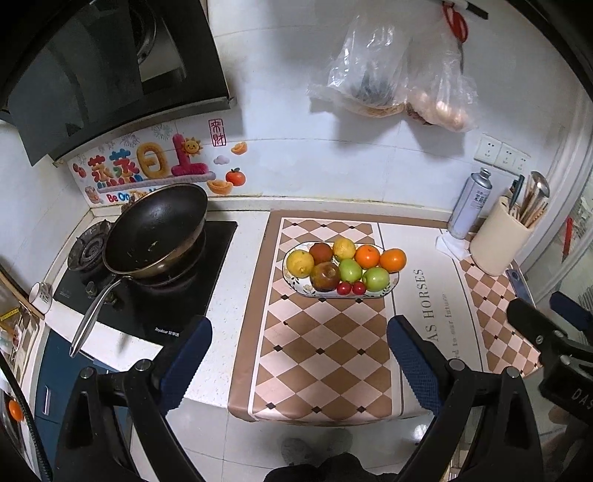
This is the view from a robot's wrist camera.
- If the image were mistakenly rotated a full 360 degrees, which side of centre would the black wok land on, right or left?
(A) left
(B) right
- A
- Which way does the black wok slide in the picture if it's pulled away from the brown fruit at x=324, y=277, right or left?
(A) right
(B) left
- B
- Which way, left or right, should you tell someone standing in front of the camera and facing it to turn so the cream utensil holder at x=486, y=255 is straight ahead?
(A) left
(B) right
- A
